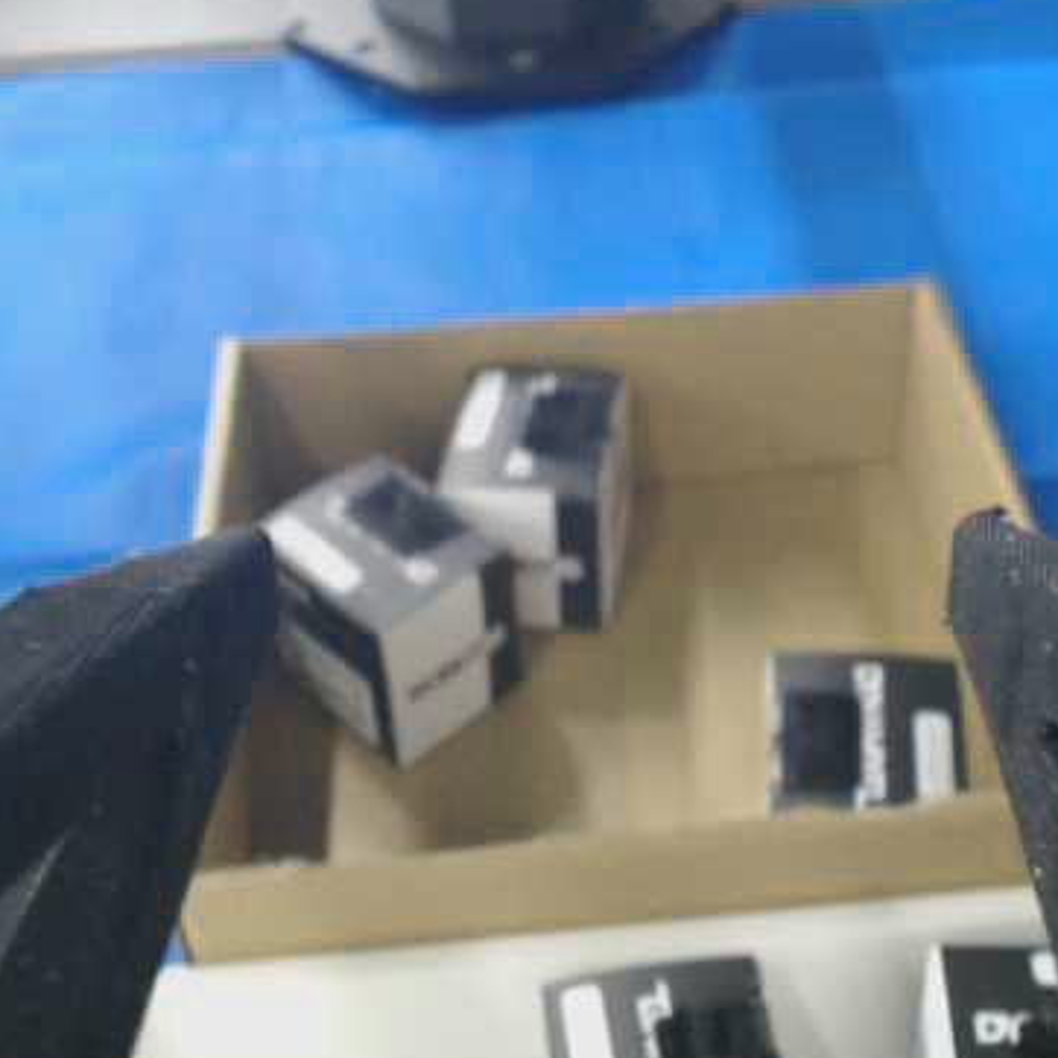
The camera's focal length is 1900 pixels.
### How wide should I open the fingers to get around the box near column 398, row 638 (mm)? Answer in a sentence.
The box near column 398, row 638 is approximately 79 millimetres in width.

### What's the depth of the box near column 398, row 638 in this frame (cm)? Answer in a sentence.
The box near column 398, row 638 sits 49.8 centimetres from the camera.

